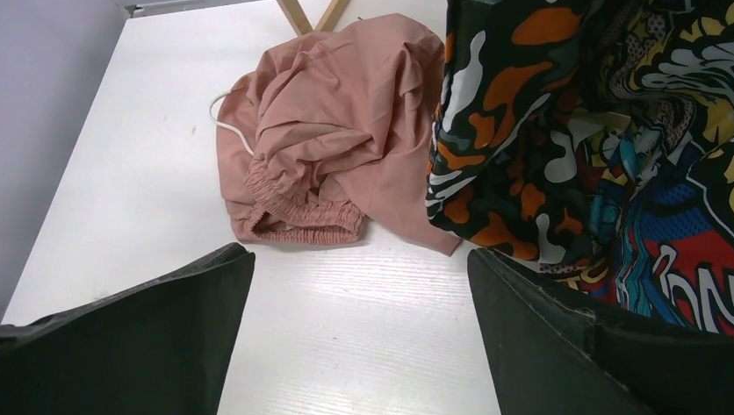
### Tell me if the point at (x=548, y=25) is beyond 0.1m from the camera. True or false?
true

### Can you tell me which is farther away, the point at (x=363, y=169) or the point at (x=657, y=108)?
the point at (x=363, y=169)

### How far is the point at (x=377, y=61) from me, looking through this camera?
roughly 0.393m

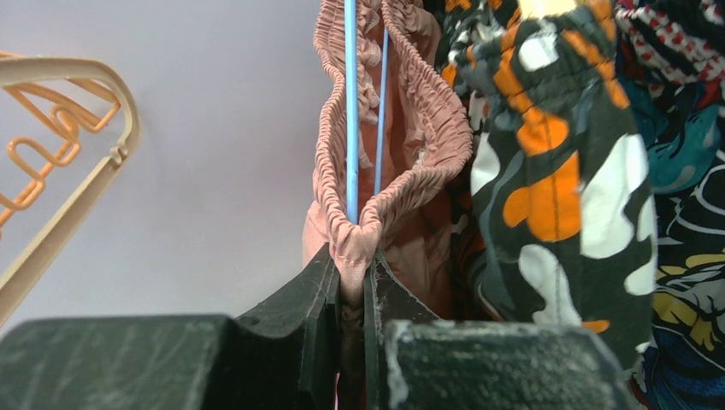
### Tell me if the point at (x=586, y=47) is beyond 0.3m from the camera. True or false?
false

### Can you tell me which is farther away, the point at (x=226, y=247) or the point at (x=569, y=146)?
the point at (x=226, y=247)

### How far is the point at (x=157, y=110) from me, looking through this camera?
roughly 0.376m

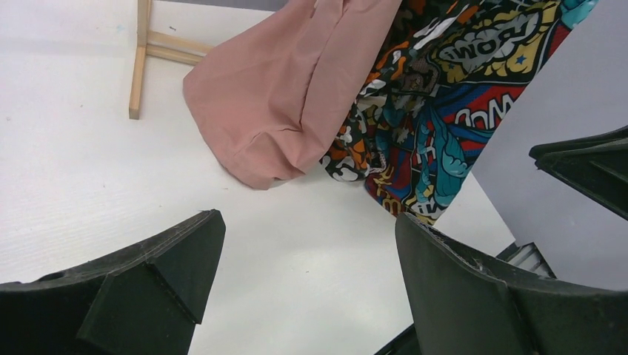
### Tell me if the point at (x=101, y=89) is beyond 0.8m from the camera. True or false?
false

### Can you tell me which is farther away, the point at (x=414, y=231) or the point at (x=350, y=233)?
the point at (x=350, y=233)

### How far is the point at (x=429, y=283) from me, looking through this camera?
roughly 0.101m

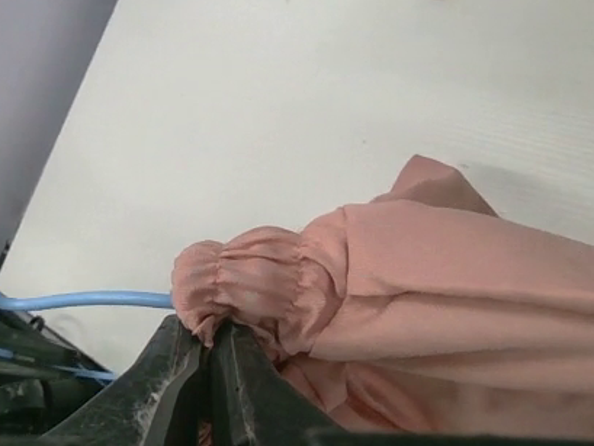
### Tell me if the point at (x=105, y=159) is beyond 2m from the camera. True or false?
false

### Can you tell me which is farther away, the point at (x=416, y=87) or the point at (x=240, y=69)?
the point at (x=240, y=69)

### How far is the point at (x=365, y=29) from me, looking through this camera?
roughly 0.599m

